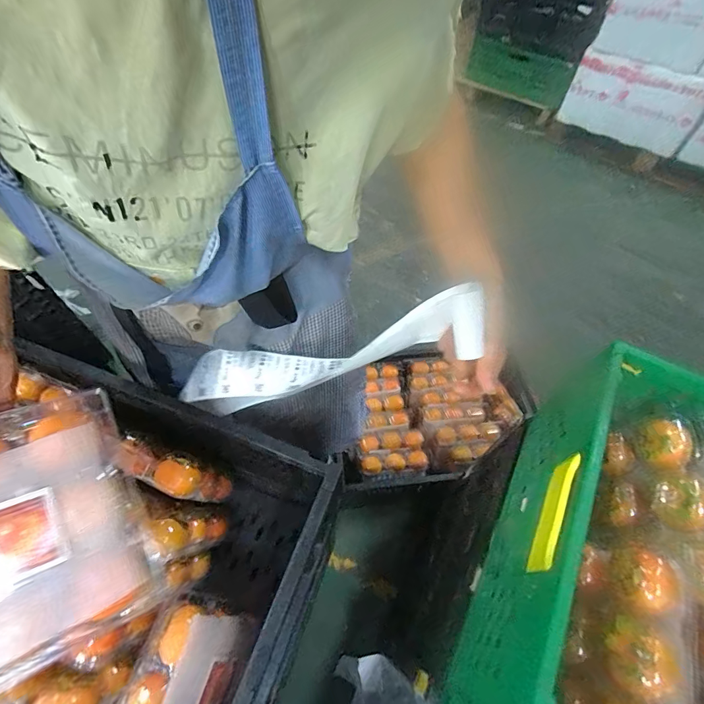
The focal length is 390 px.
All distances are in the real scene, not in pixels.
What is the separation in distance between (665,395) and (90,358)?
28.11 inches

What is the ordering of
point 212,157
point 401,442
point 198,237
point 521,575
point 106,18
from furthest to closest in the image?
point 401,442
point 521,575
point 198,237
point 212,157
point 106,18

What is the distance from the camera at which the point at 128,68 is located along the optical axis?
0.590 feet

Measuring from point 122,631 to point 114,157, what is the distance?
49.5 cm

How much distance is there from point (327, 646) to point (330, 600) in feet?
0.318

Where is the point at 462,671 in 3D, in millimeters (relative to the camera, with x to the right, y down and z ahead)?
(116, 336, 411)

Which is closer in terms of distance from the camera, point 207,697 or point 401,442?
point 207,697

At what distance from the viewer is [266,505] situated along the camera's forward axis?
62.9 cm

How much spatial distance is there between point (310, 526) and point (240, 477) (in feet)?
0.880

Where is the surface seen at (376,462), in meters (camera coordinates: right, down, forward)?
(0.065, 0.297, 1.052)

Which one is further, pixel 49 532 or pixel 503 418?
pixel 503 418

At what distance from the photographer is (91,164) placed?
0.688ft

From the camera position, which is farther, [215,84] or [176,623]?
[176,623]

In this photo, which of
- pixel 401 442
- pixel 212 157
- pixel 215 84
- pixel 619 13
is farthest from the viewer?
pixel 619 13

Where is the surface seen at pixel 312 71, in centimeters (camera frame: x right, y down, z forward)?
(-2.2, -15.5, 21.6)

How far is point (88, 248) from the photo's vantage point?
26.4 cm

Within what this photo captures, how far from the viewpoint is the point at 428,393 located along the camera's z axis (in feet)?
3.861

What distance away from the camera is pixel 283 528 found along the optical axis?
61.1 cm

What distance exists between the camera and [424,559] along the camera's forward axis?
101.4cm

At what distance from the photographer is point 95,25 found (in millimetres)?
166

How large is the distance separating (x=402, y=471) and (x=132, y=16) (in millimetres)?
1015

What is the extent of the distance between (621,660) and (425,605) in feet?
2.444

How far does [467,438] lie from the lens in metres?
1.104
